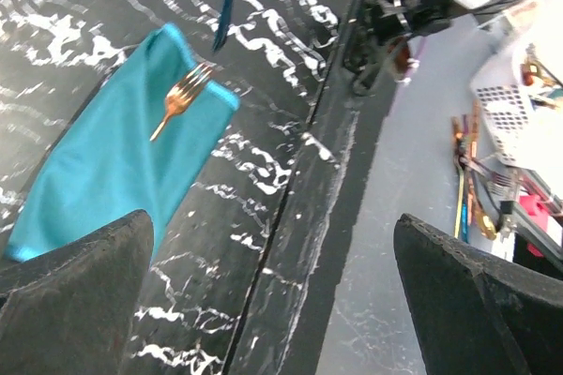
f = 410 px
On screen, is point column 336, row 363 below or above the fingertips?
In the 2D image, point column 336, row 363 is below the fingertips.
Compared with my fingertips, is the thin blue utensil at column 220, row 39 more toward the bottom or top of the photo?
The thin blue utensil at column 220, row 39 is nearer the top of the photo than the fingertips.
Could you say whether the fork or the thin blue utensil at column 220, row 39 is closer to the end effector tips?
Closer one's the fork.
